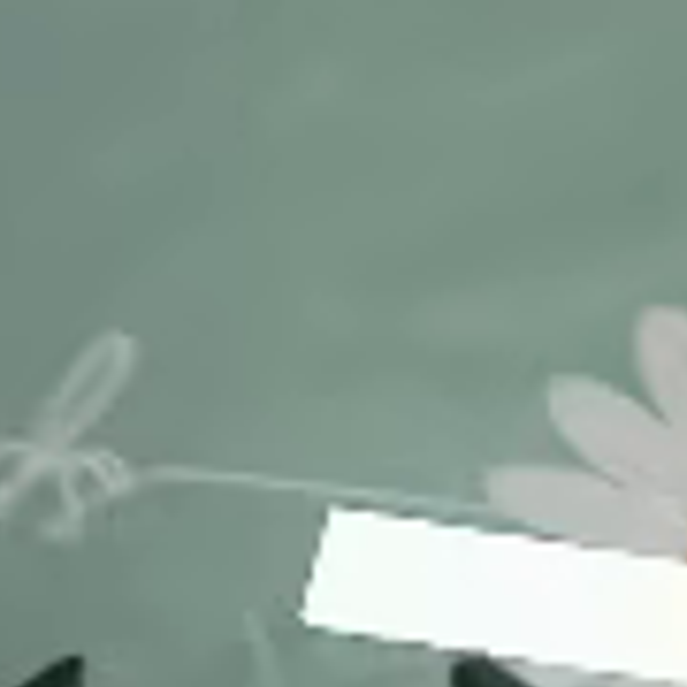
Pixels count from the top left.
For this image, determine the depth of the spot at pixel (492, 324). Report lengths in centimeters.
30.7 cm
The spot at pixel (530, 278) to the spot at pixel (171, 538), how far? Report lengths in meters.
0.082 m
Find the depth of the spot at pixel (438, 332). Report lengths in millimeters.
307 mm
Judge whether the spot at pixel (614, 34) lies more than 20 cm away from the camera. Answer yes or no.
Yes
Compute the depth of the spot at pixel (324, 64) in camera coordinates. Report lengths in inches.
11.2 in
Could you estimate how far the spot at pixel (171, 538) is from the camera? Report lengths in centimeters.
32.4 cm
